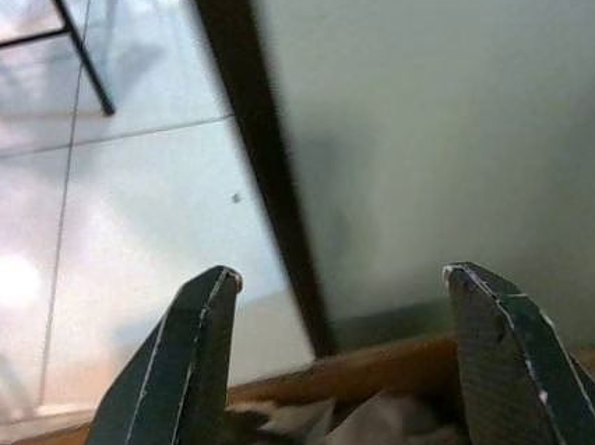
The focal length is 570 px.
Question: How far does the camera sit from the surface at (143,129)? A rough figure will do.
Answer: The surface at (143,129) sits about 104 cm away.

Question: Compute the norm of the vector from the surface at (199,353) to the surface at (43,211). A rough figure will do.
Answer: 100 cm

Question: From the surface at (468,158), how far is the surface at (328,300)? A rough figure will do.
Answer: ~21 cm

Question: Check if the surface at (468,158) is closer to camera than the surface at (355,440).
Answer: yes

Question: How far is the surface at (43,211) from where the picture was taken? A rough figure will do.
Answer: Looks like 98 cm.

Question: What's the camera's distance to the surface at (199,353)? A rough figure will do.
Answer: Roughly 8 cm.

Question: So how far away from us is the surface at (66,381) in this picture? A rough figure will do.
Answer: 85 cm, roughly.

